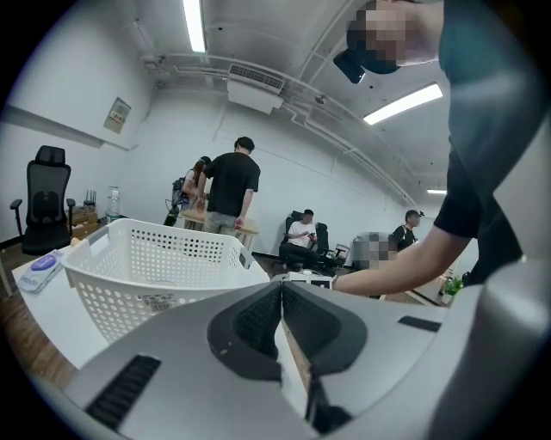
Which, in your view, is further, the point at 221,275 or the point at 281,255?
the point at 281,255

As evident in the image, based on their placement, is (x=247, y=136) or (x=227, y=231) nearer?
(x=227, y=231)

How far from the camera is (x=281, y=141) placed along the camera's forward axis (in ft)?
8.07

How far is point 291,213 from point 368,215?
2.44 meters

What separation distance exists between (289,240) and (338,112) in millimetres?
2804

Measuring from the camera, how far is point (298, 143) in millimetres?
2560

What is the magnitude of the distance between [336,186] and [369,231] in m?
1.94

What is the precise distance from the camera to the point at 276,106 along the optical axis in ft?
6.21

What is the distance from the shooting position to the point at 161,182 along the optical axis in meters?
1.97

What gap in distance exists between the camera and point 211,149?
2150mm

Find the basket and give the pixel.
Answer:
(155, 257)

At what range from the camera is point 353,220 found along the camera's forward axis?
3.25 m

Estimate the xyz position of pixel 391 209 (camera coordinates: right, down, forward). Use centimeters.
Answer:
(396.4, -35.4, 370.4)

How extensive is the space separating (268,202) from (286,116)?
194.7cm

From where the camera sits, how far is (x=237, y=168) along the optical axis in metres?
1.23

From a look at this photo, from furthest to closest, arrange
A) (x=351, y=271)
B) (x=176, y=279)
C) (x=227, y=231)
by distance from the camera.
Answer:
(x=351, y=271) → (x=227, y=231) → (x=176, y=279)

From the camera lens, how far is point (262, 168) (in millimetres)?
2465

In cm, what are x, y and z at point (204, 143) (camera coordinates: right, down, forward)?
(-141.3, -147.0, 209.2)
